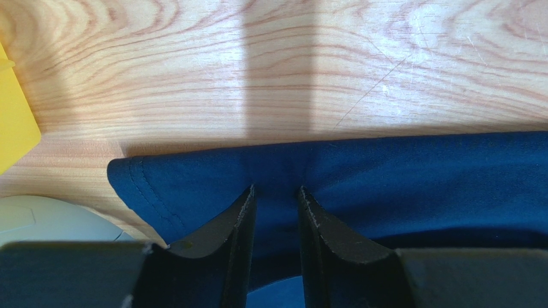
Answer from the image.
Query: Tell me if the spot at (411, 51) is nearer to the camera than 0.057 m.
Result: no
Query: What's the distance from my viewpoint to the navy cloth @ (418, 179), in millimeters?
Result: roughly 137 mm
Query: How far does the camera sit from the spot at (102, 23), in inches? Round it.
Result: roughly 4 in
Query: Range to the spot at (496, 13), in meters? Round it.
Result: roughly 0.09 m
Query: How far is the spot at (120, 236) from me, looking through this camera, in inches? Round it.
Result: roughly 7 in
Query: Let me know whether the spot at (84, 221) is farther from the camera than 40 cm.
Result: no
